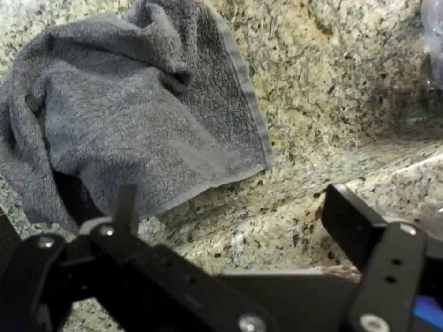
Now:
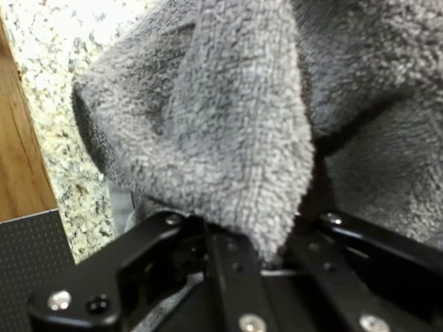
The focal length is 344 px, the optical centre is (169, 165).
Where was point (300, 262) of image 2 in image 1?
on the gripper
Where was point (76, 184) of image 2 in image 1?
[14, 204]
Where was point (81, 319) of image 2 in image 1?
on the gripper
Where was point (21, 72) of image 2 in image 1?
out of view
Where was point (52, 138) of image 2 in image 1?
out of view
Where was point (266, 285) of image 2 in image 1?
on the gripper
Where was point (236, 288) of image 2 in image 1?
on the gripper
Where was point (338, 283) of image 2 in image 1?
on the gripper
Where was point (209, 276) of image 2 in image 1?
on the gripper
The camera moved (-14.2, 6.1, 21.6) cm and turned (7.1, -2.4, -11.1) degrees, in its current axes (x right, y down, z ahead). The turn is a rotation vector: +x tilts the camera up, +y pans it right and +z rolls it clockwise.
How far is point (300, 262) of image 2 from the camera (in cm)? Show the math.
In image 1: it moves with the camera, so can't triangulate
Estimated depth ≈ 9.9 cm
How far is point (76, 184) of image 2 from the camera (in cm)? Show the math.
In image 1: (14, 204)
Lens distortion: small
Corrected for the turn = (14, 204) rotated by (-7.1, 2.4, 11.1) degrees = (20, 217)
Disparity in x = 20 − 76 = -56 px
Pixels from centre = 20 − 169 = -149 px
Depth = (focal length × move right − pixels from centre × move ahead) ÷ disparity = (344 × (-14.2) − (-149) × 21.6) ÷ (-56) = (-4884.8 − (-3218.4)) ÷ (-56) = -1666.4 ÷ (-56) = 29.8 cm
